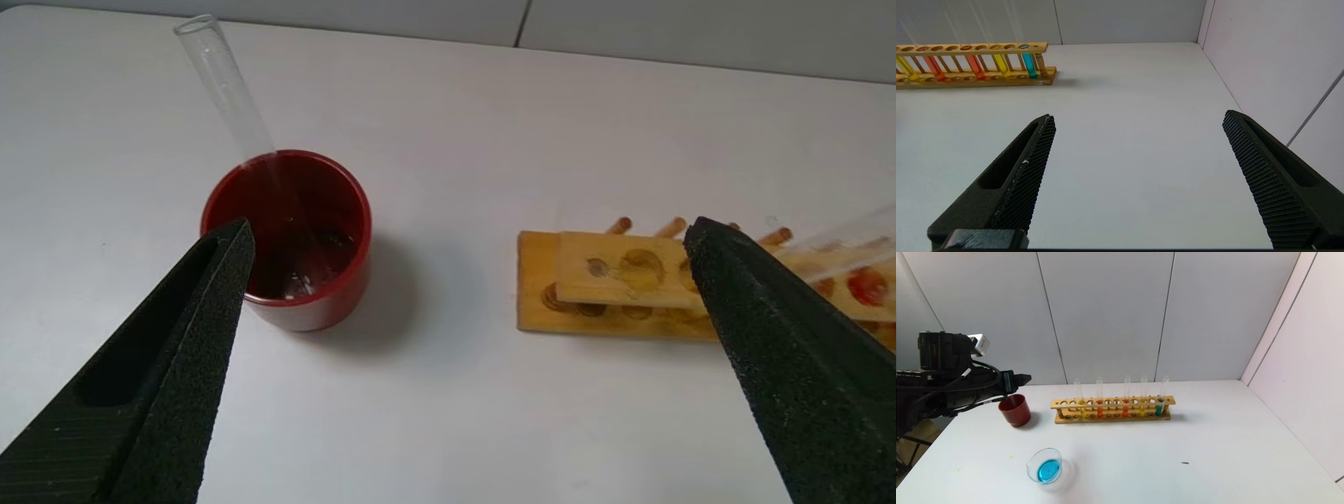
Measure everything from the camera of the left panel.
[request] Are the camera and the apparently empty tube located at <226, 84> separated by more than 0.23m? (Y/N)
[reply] Y
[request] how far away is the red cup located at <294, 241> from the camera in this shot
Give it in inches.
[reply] about 13.9in
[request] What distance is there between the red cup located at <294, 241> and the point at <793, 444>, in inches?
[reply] about 12.1in
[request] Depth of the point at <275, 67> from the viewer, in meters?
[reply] about 0.406m
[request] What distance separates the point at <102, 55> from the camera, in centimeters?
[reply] about 39.6cm
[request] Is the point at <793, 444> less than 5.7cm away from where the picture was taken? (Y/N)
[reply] N
